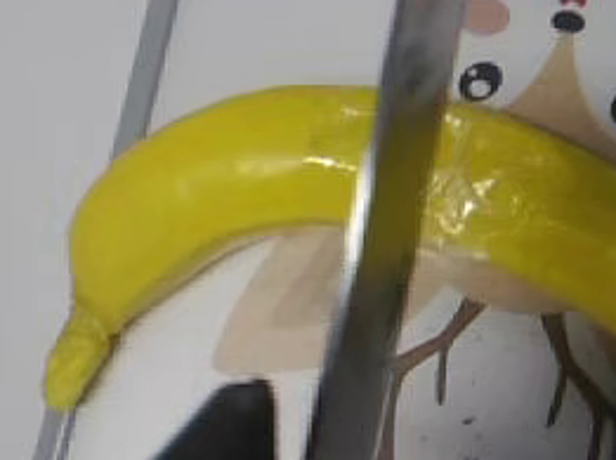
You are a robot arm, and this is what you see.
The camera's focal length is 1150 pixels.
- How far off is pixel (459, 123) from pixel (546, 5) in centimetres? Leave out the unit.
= 4.9
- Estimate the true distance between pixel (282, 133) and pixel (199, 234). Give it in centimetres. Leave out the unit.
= 3.0
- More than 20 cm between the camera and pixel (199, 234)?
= Yep
